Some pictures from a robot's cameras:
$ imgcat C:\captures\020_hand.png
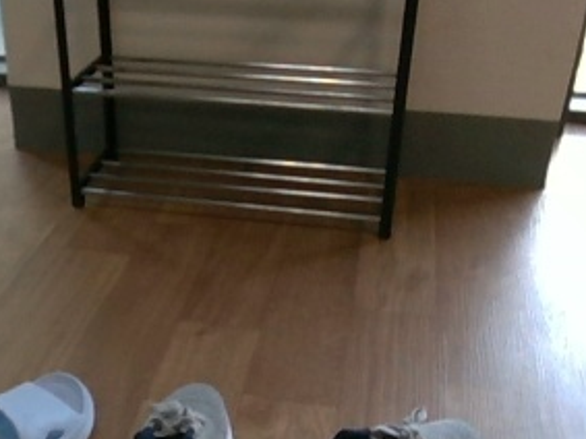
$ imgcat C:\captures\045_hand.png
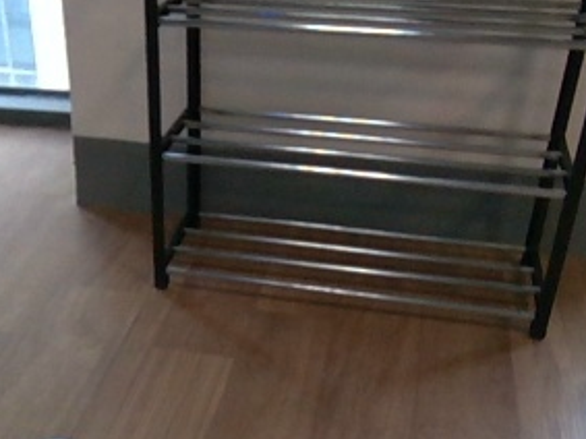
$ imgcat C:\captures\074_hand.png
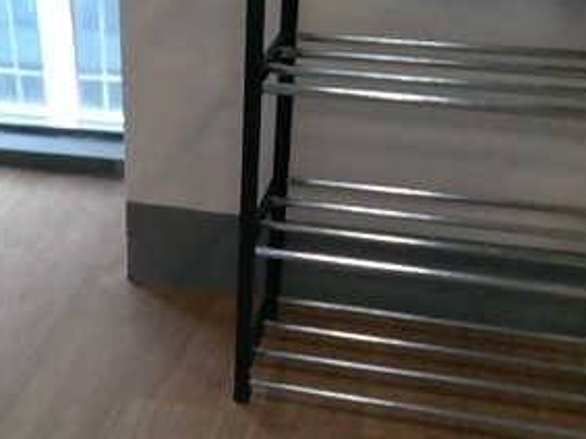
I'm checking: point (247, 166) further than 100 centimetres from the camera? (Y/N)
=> N.
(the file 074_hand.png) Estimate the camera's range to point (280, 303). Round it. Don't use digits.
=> One hundred six centimetres.
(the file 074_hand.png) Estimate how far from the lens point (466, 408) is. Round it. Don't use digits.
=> Eighty-nine centimetres.
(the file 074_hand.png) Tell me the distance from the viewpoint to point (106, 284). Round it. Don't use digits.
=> One hundred nine centimetres.
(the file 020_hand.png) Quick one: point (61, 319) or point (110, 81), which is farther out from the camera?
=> Point (110, 81).
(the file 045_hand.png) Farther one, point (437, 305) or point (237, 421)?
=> Point (437, 305).
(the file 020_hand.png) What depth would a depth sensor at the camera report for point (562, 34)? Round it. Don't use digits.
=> One hundred thirty-two centimetres.
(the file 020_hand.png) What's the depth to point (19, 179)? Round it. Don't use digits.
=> One hundred forty-two centimetres.
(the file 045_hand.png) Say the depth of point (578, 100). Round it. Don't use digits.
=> One hundred ten centimetres.
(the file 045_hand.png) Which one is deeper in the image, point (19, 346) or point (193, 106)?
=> Point (193, 106).
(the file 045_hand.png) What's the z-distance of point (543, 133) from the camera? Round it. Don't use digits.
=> One hundred twelve centimetres.
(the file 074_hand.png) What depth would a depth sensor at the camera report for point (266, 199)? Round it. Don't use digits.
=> Ninety-five centimetres.
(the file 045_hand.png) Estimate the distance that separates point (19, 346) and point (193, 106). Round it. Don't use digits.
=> Forty-one centimetres.
